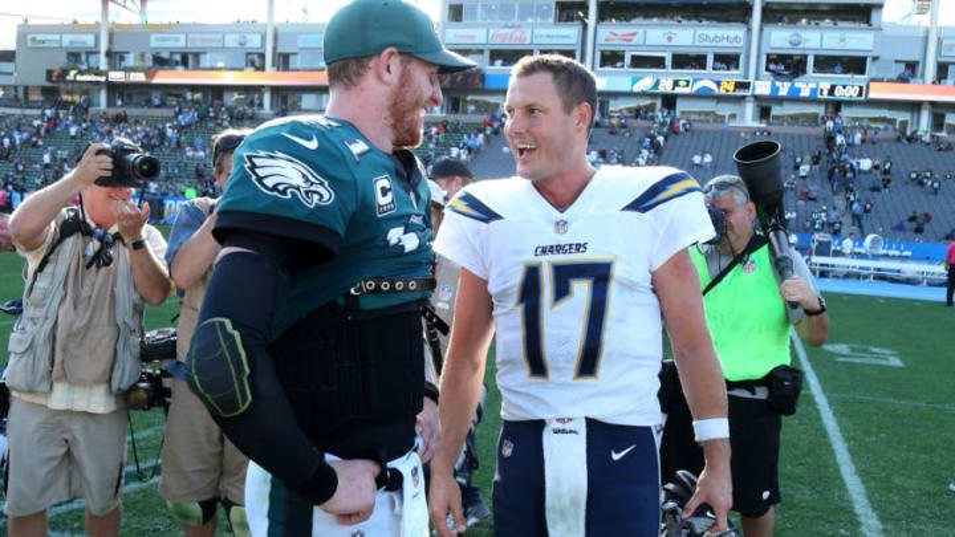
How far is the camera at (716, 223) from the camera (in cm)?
368.1
